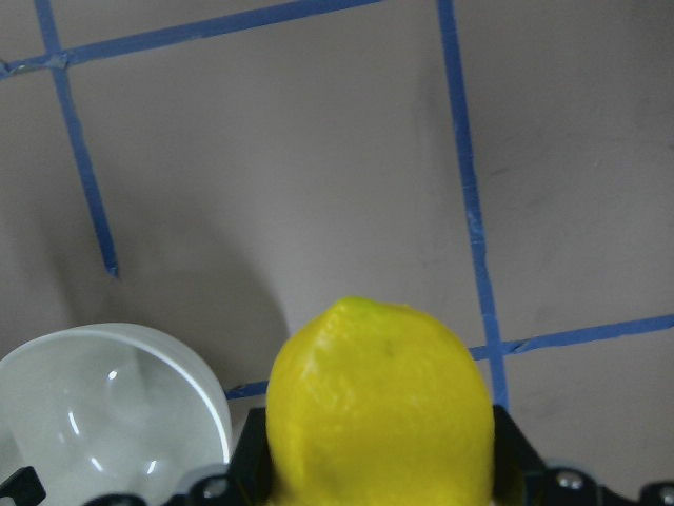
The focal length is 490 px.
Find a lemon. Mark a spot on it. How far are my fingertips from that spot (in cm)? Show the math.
Where the fingertips would meet: pixel (375, 430), depth: about 16.0 cm
Lemon: pixel (380, 415), depth: about 12.8 cm
Forward = object depth - fingertip depth = 12.8 - 16.0 = -3.2 cm
Right of the fingertips: about -0.1 cm
Down from the fingertips: about -1.6 cm
Total distance = sqrt(forward^2 + right^2 + down^2) = sqrt((-3.2)^2 + (-0.1)^2 + (-1.6)^2) = 3.6 cm
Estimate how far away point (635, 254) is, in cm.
31.9
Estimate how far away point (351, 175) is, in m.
0.314
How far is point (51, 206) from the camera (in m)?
0.324
